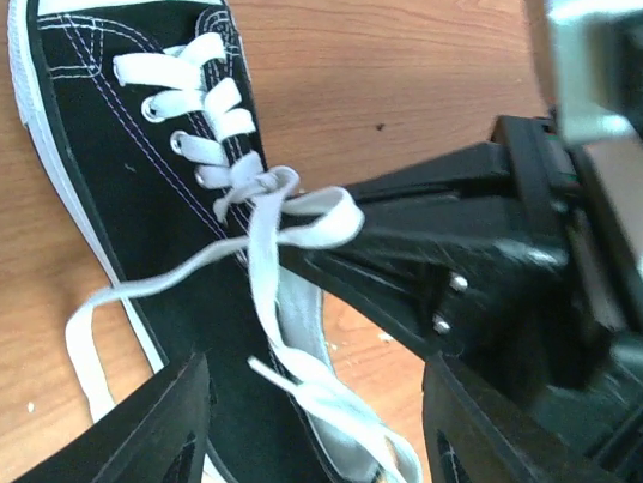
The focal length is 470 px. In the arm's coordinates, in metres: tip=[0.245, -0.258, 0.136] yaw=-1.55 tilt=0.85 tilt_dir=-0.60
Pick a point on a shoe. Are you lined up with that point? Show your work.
Shoe: at (131, 79)
Going straight down, the gripper lands at: (156, 351)
Gap right in the picture ≈ -0.028 m
Gap up in the picture ≈ 0.094 m
Picture right, in the arm's axes = (cos(yaw), sin(yaw)) = (cos(-1.55), sin(-1.55)) = (0.021, -1.000)
Picture up, in the arm's axes = (-sin(yaw), cos(yaw)) = (1.000, 0.021)
Move = gap right × picture right + gap up × picture up = -0.028 × (0.021, -1.000) + 0.094 × (1.000, 0.021) = (0.093, 0.030) m
Goal = tip + move = (0.245, -0.258) + (0.093, 0.030) = (0.338, -0.228) m
Length of the move = √(0.093² + 0.030²) = 0.098 m
Lined up (within 0.02 m)? 0.098 ≥ 0.02, so no
